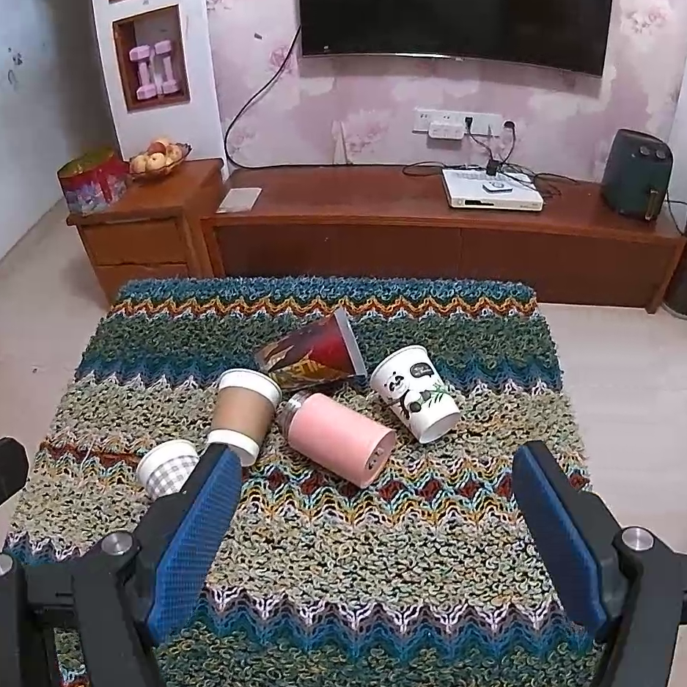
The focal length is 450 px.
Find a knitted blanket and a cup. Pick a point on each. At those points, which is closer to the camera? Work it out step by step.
Knitted blanket: pixel (381, 624), depth ≈ 33.3 cm
Cup: pixel (406, 379), depth ≈ 45.5 cm
Comparison: 33.3 < 45.5
Answer: knitted blanket
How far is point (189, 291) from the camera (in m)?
0.657
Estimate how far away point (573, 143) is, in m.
1.548
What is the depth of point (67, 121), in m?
2.149
